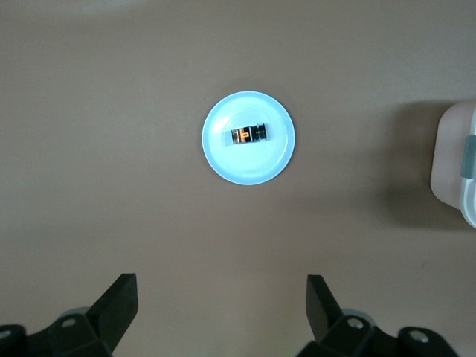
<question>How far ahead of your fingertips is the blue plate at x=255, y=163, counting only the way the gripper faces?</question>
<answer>approximately 0.436 meters</answer>
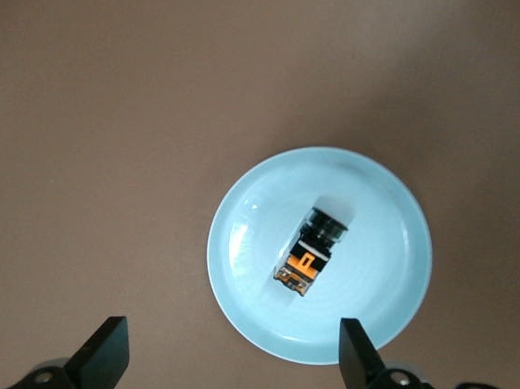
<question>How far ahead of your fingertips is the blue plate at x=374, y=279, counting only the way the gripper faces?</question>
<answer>approximately 0.142 meters</answer>
